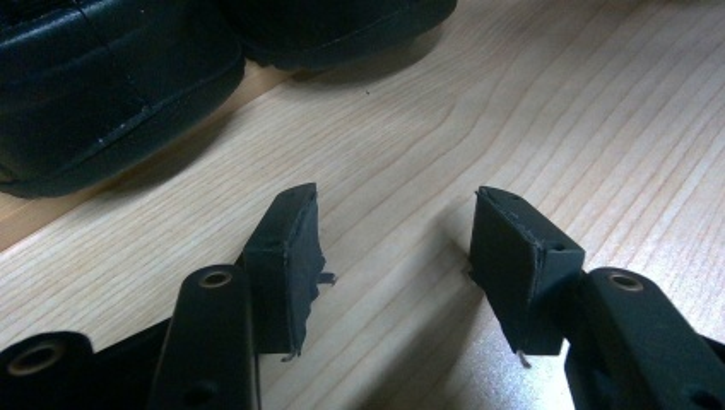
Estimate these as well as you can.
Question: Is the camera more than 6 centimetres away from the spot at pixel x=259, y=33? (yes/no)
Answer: yes

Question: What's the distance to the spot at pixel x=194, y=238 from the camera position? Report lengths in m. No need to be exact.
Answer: 0.11 metres

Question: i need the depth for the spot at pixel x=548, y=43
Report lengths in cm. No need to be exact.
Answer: 16 centimetres

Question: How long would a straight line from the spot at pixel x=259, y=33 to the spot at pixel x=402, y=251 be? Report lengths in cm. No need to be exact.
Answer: 8 centimetres

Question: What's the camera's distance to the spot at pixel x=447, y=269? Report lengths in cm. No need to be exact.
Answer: 11 centimetres

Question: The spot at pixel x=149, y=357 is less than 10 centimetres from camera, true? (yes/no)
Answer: yes

